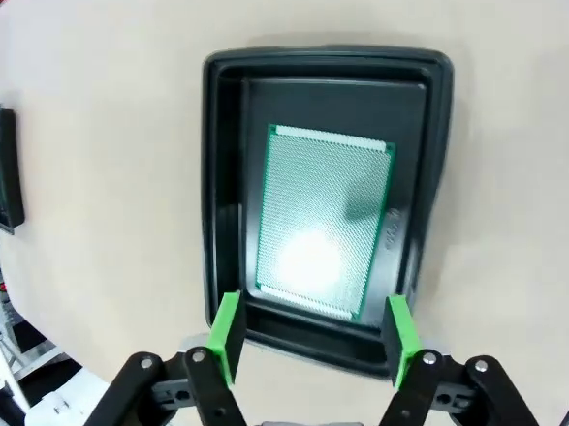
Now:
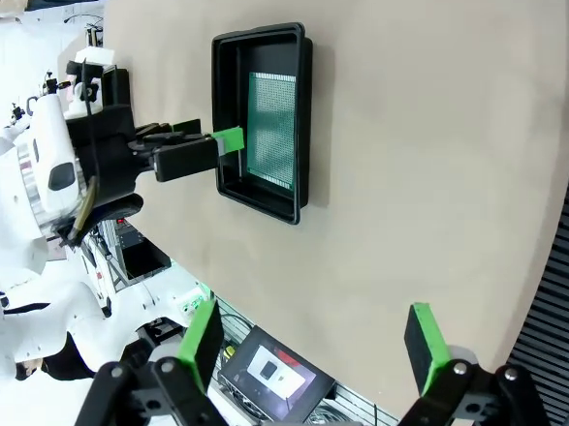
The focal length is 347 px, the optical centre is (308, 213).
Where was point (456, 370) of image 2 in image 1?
on the gripper
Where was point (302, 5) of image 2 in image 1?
[402, 21]
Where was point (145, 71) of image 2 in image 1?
[42, 113]
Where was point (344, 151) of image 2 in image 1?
[469, 264]
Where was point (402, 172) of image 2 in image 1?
[554, 287]
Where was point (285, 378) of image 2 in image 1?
out of view
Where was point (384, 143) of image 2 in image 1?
[536, 252]
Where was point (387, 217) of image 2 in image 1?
[521, 342]
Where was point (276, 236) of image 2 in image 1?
[315, 377]
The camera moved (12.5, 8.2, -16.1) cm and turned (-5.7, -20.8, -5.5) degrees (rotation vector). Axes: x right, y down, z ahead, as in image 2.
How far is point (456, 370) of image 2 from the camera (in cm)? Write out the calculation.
Same point in image 1: it moves with the camera, so can't triangulate
Depth by eye ≈ 8.9 cm
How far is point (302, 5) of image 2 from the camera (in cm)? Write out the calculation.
Same point in image 1: (402, 21)
Lens distortion: too large to triangulate
Depth by eye ≈ 29.0 cm
